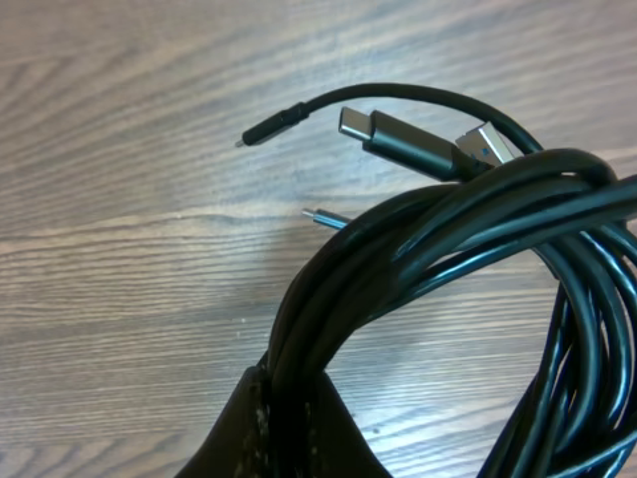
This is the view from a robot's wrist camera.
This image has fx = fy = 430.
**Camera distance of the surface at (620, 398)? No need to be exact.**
12 centimetres

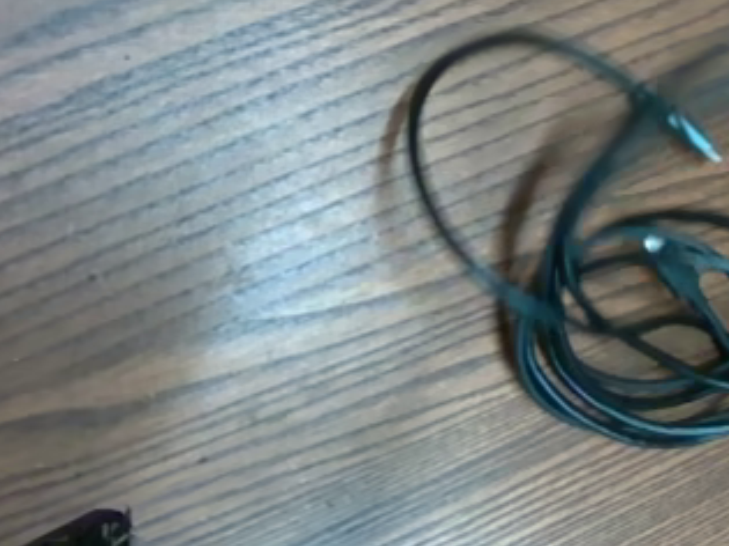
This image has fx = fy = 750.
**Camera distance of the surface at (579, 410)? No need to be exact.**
27 centimetres

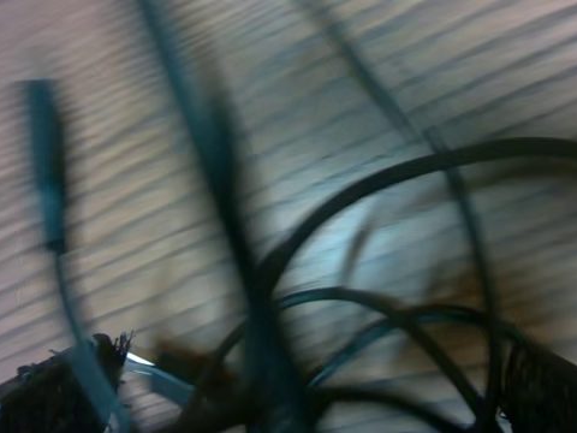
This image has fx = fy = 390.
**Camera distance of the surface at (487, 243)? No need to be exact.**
12 centimetres

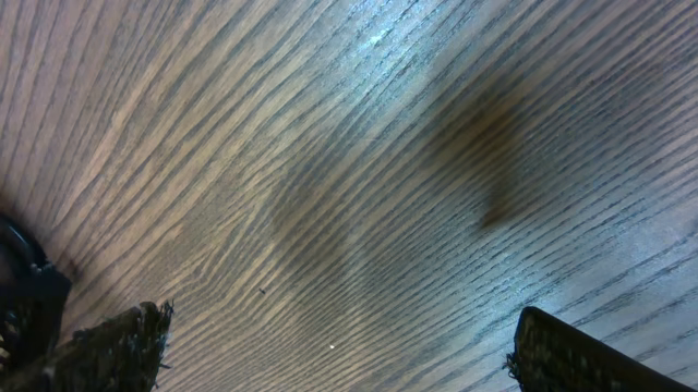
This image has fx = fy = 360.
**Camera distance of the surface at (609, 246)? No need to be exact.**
11 centimetres

